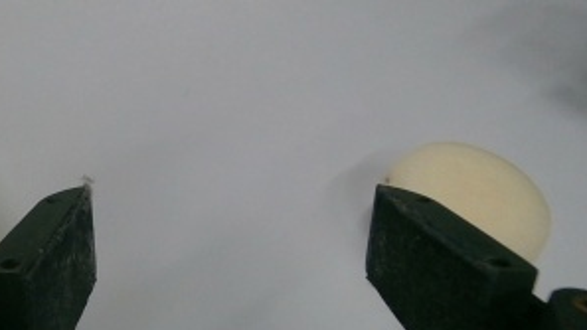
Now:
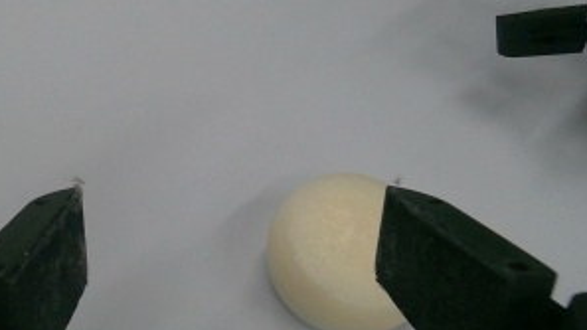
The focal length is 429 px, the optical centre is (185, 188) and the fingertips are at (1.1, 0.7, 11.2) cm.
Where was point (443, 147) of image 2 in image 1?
[533, 133]
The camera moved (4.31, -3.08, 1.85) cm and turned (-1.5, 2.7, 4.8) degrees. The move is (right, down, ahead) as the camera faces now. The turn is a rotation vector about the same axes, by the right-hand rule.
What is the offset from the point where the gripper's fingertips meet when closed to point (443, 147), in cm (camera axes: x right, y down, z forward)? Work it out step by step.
In image 1: (533, 133)
Lens distortion: small
With the camera's turn undone = (533, 133) rotated by (1.5, -2.7, -4.8) degrees = (496, 96)
Shift in x = 496 − 443 = 53 px
Pixels from centre = 496 − 185 = 311 px
Depth = (focal length × move right − pixels from centre × move ahead) ÷ shift = (429 × 4.31 − 311 × 1.85) ÷ 53 = (1848.99 − 575.35) ÷ 53 = 1273.64 ÷ 53 = 24.0 cm
Right of the camera ≈ 14.6 cm
Down from the camera ≈ -2.4 cm
From the fingertips = (right, down, depth) − fingertips = (14.6, -2.4, 24.0) − (1.1, 0.7, 11.2) = (13.5, -3.1, 12.8) cm
Would the fingertips close on that exact spot? no
